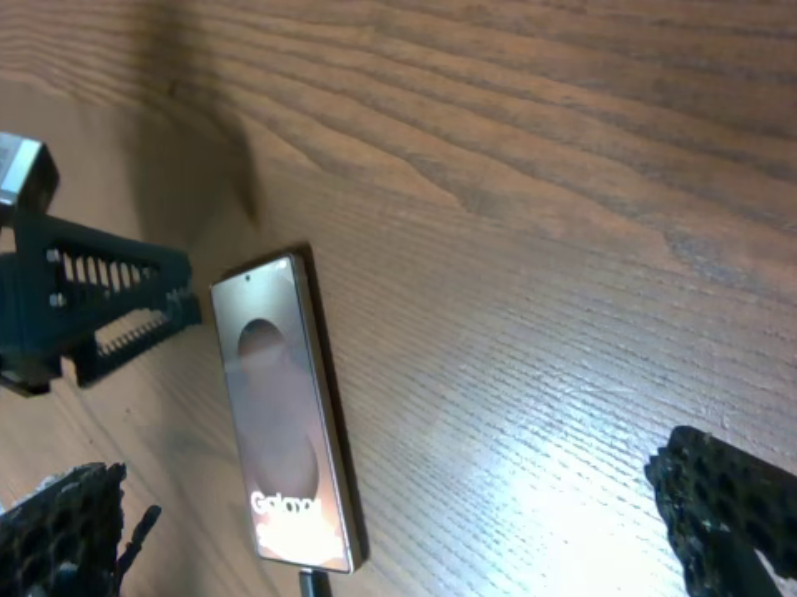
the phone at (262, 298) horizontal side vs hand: Left.
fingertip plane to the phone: 18.9 cm.
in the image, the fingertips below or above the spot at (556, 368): Below.
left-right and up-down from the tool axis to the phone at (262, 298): Left by 5.8 cm; down by 4.9 cm.
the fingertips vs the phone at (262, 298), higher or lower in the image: Lower.
